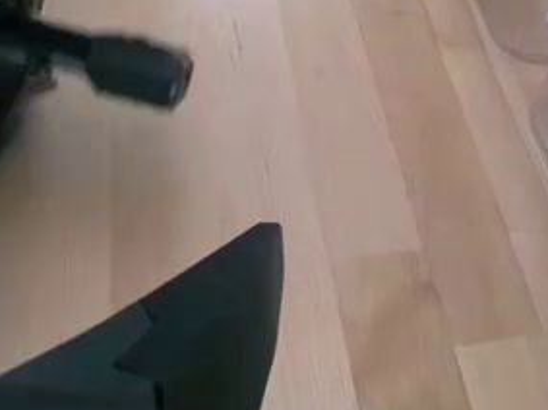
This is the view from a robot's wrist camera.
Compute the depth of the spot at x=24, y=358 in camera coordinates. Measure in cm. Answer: approximately 26cm
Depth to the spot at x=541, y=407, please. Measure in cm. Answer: approximately 27cm
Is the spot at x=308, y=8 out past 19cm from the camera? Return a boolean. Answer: true
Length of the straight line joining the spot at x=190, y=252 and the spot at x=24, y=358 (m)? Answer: approximately 0.08m
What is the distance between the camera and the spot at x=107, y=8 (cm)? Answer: approximately 36cm
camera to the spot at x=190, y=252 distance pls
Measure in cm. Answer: approximately 29cm
